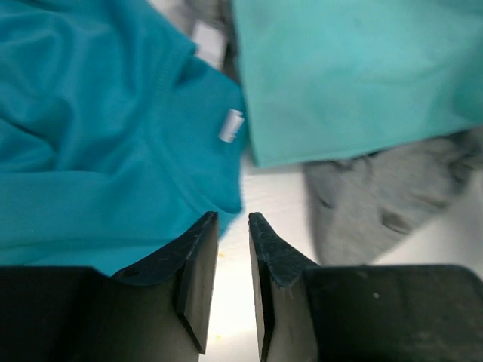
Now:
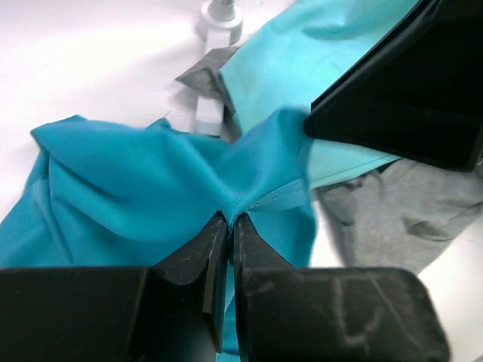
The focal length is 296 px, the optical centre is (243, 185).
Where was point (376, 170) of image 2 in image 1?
[371, 156]
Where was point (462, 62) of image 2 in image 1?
out of view
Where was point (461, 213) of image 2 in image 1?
[429, 210]
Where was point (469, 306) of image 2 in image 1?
hidden
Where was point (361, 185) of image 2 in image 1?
[351, 168]
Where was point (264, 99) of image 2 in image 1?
[274, 45]
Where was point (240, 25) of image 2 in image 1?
out of view
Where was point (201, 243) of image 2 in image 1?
on the gripper
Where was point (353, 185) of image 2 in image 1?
[343, 166]
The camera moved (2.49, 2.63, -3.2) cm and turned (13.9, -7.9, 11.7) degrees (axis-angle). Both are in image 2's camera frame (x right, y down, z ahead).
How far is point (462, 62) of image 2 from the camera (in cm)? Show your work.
Match in image 1: out of view, so can't triangulate
Depth ≈ 11.1 cm
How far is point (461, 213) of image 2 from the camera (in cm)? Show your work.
Match in image 1: (429, 210)
Lens distortion: small
Without the rotation = (429, 210) rotated by (-13.9, 7.9, -11.7) degrees = (510, 242)
Parallax in x = 510 - 461 = 49 px
Pixels from centre = 510 - 243 = 267 px
Depth = (focal length · move right - pixels from centre · move ahead) / parallax = (296 · 2.49 - 267 · (-3.2)) / 49 = (737.04 - (-854.4)) / 49 = 1591.44 / 49 = 32.5 cm
